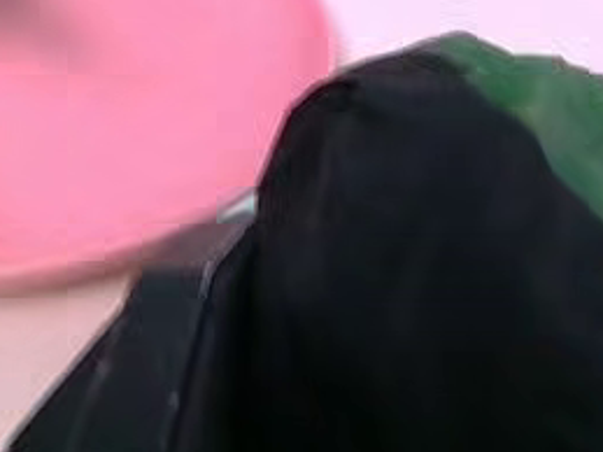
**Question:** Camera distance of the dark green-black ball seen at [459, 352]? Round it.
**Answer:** The dark green-black ball seen at [459, 352] appears at a camera distance of 7 centimeters.

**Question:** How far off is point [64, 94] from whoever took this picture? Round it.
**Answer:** Seen from the camera, point [64, 94] lies at a depth of 26 centimeters.

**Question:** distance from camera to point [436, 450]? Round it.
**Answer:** Point [436, 450] lies at roughly 7 centimeters from the camera.

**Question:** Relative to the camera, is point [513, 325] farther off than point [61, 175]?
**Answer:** No

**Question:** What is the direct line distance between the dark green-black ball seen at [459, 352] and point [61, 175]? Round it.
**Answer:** The distance separating the dark green-black ball seen at [459, 352] and point [61, 175] is roughly 19 centimeters.

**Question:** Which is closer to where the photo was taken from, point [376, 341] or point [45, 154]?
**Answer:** Between point [376, 341] and point [45, 154], the one closer to the camera is point [376, 341].

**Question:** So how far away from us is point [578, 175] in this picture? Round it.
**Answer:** As far as I can tell, point [578, 175] is 7 centimeters from the camera.

